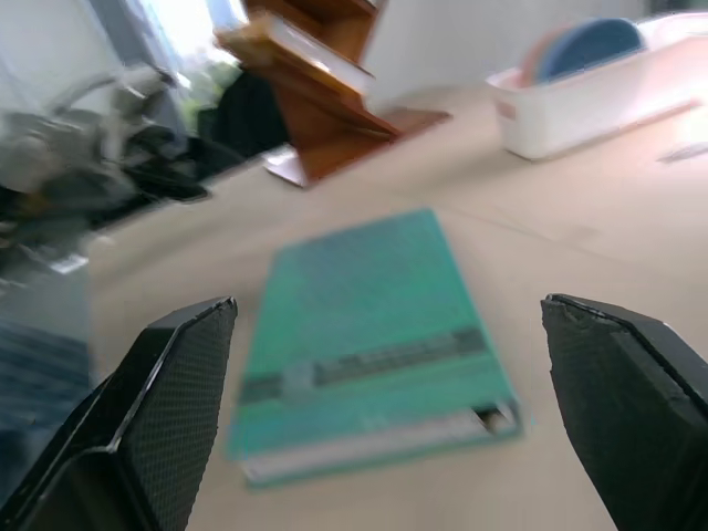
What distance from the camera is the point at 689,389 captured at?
60 mm

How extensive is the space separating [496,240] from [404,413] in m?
0.20

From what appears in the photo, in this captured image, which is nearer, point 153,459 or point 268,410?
point 153,459

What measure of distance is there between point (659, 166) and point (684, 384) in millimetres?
420

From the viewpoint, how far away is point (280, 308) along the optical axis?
1.107 feet

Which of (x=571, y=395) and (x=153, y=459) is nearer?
(x=153, y=459)

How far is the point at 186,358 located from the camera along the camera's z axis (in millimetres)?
74

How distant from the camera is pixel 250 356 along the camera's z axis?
295 mm

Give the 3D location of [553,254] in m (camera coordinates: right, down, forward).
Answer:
(0.158, -0.009, 0.330)

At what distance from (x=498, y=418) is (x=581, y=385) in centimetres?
14.5

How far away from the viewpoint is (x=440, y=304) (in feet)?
0.94

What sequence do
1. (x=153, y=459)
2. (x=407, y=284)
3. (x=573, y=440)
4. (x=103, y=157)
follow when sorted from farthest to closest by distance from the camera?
(x=103, y=157) → (x=407, y=284) → (x=573, y=440) → (x=153, y=459)

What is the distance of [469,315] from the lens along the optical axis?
10.63 inches

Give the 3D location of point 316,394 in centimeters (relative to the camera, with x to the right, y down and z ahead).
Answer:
(-1.7, 7.4, 25.2)

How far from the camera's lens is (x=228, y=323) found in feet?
0.33

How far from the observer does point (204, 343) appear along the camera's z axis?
0.08 m

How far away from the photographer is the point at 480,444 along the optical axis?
221 millimetres

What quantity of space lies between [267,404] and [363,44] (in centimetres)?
56.4

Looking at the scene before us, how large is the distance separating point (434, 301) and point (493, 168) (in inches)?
10.46

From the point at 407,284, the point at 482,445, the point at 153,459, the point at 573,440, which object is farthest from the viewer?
the point at 407,284

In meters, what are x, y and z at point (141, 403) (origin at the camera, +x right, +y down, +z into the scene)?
(-0.029, 0.019, 0.061)

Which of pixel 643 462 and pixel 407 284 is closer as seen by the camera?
pixel 643 462

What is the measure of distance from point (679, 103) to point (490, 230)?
0.28 metres
